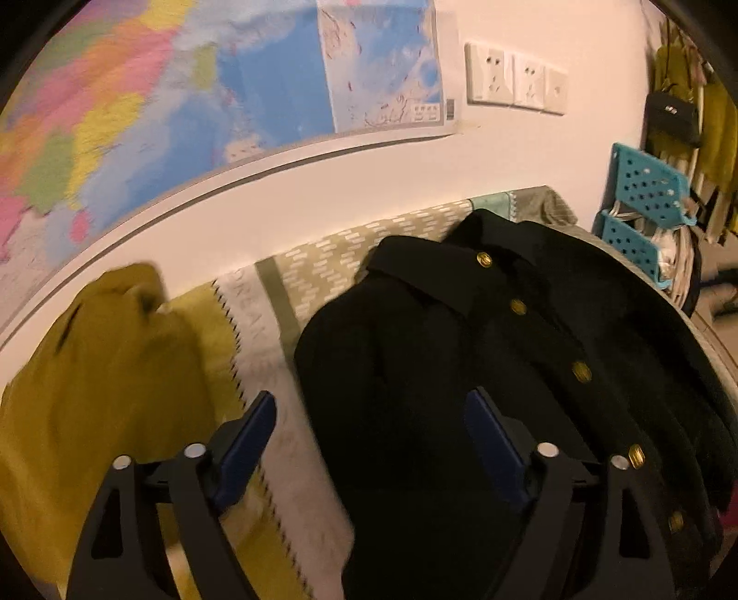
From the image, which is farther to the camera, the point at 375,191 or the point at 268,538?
the point at 375,191

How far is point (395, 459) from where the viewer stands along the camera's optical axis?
6.37 inches

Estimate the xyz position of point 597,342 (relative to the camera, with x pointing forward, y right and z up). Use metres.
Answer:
(0.190, 0.206, -0.026)

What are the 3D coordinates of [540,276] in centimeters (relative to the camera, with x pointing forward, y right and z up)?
(24.4, 17.5, 3.7)

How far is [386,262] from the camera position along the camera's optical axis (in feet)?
0.928

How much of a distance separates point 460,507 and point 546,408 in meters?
0.094

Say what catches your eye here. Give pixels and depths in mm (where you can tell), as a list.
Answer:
- black button-up shirt [461, 369]: 199 mm
- mustard-yellow garment [102, 369]
- patterned bed cover [332, 259]: 316 mm
- map [185, 93]

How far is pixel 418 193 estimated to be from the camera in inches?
13.26

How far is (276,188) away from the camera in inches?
10.35

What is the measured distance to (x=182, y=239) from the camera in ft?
0.812

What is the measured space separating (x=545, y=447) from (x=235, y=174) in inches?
11.96

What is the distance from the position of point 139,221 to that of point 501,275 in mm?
368

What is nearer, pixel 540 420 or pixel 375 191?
pixel 540 420

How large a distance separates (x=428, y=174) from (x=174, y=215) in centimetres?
30.1

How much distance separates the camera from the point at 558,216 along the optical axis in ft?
1.372

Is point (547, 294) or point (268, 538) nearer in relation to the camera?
point (268, 538)

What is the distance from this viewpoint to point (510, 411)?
0.170 m

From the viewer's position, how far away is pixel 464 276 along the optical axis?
0.835 ft
